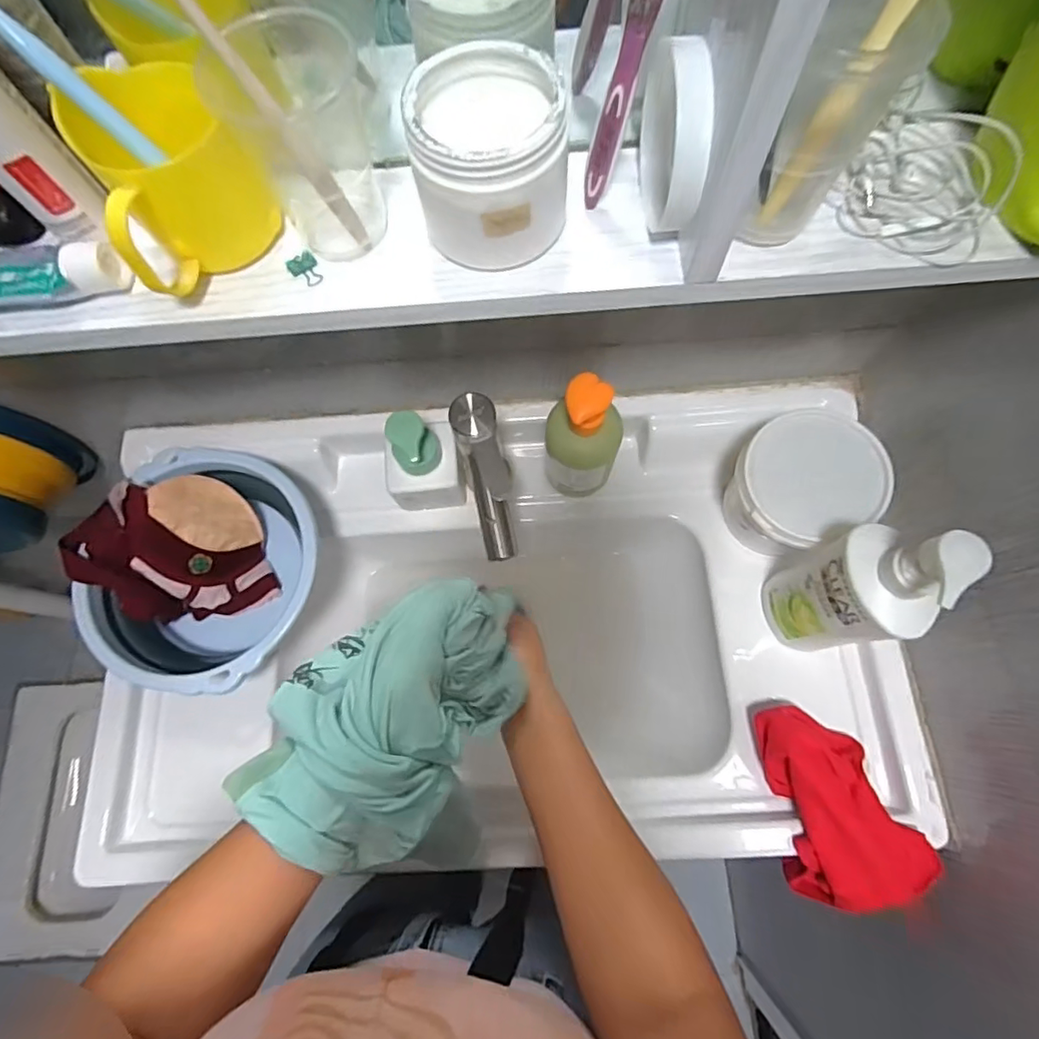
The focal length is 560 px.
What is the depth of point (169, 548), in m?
0.507
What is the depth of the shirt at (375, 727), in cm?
36.5
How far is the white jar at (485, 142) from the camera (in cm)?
28.5
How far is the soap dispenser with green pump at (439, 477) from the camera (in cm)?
57.6
